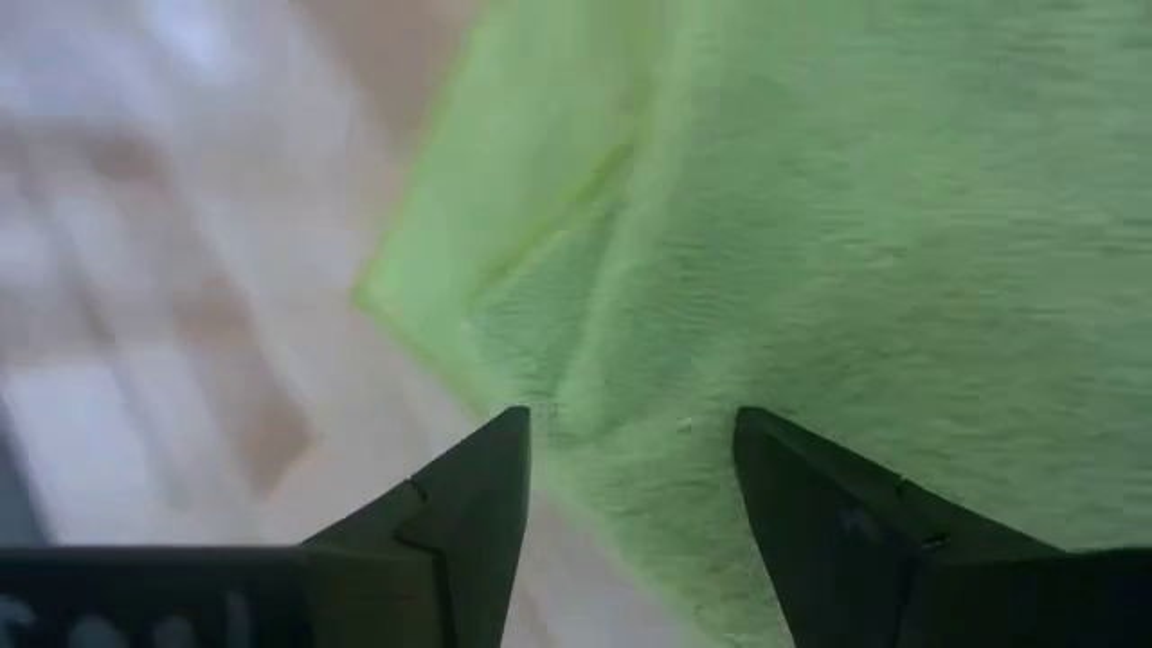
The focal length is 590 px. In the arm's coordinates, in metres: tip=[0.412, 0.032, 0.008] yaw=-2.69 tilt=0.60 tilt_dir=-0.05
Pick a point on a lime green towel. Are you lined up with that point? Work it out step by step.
Lime green towel: at (785, 206)
Where the gripper would land if lowered straight down: (673, 409)
Gap right in the picture ≈ 0.022 m
Gap up in the picture ≈ 0.041 m
Picture right, in the arm's axes = (cos(yaw), sin(yaw)) = (cos(-2.69), sin(-2.69)) = (-0.900, -0.436)
Picture up, in the arm's axes = (-sin(yaw), cos(yaw)) = (0.436, -0.900)
Move = gap right × picture right + gap up × picture up = 0.022 × (-0.900, -0.436) + 0.041 × (0.436, -0.900) = (-0.002, -0.046) m
New position = tip + move = (0.412, 0.032) + (-0.002, -0.046) = (0.410, -0.014) m
Length of the move = √((-0.002)² + (-0.046)²) = 0.046 m
Lined up (within 0.02 m)? 0.046 ≥ 0.02, so no
